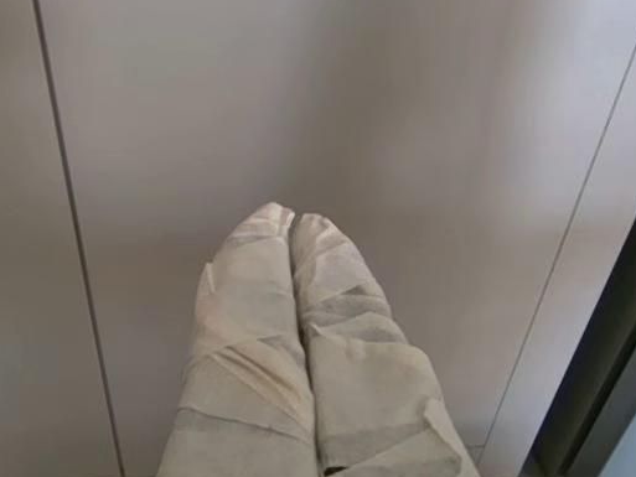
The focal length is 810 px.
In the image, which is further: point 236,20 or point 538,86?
point 538,86

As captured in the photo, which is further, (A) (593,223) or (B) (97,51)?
(A) (593,223)

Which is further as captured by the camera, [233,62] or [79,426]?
[79,426]

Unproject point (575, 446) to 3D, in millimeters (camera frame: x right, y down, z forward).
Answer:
(318, 262, 1068)

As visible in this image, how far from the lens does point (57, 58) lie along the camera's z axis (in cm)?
59.0

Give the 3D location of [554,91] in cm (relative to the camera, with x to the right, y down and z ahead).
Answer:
(18.9, -12.0, 71.0)

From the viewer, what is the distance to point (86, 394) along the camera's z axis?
2.796 feet

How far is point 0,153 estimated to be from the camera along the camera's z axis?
0.631m

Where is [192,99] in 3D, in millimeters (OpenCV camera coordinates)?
(-100, -108, 639)

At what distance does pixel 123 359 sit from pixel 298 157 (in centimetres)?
29.4

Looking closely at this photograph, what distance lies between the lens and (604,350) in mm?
975

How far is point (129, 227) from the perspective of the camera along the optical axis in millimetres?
712

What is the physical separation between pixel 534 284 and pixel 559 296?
39 millimetres

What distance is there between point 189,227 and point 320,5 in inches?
8.98

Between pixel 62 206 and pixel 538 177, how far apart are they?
423mm

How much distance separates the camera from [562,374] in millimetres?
995

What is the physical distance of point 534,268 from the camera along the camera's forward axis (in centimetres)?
85.7

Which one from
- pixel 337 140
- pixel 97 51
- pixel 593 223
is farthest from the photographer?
pixel 593 223

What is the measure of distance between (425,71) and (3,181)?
350mm

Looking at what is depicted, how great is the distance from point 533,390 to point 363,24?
55.5 cm

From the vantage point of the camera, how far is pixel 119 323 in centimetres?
79.1

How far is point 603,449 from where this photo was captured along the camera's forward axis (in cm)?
99.0

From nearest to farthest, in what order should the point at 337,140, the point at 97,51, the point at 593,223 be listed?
the point at 97,51, the point at 337,140, the point at 593,223
